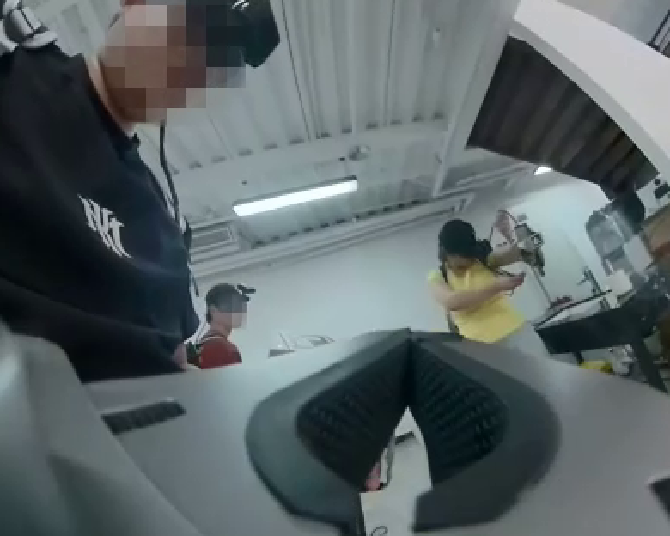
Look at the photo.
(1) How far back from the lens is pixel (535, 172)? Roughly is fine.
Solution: 9 feet.
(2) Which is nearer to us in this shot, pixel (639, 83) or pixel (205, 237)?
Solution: Pixel (639, 83).
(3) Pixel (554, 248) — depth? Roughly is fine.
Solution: 9 feet.
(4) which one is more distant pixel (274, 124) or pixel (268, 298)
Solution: Pixel (268, 298).
